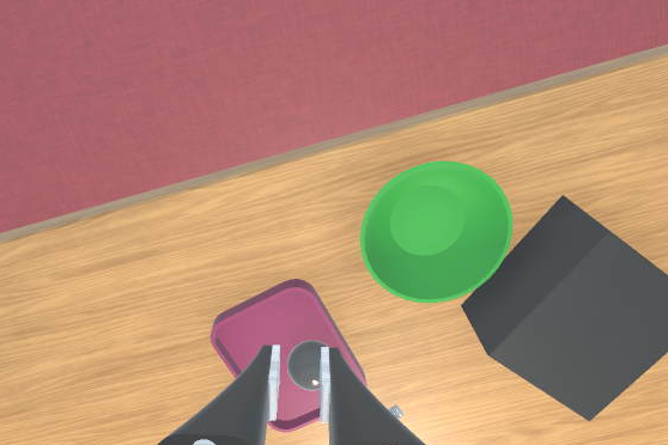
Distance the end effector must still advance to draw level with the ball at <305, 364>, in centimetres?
The ball at <305, 364> is 26.8 cm ahead.

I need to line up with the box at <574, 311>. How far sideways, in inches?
About 7.0 in to the right, I think.

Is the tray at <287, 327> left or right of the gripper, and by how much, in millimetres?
About 14 mm to the left.

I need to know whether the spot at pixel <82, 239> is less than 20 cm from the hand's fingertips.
No

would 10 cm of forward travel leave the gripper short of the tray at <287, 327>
Yes

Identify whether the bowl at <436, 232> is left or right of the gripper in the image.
The answer is right.

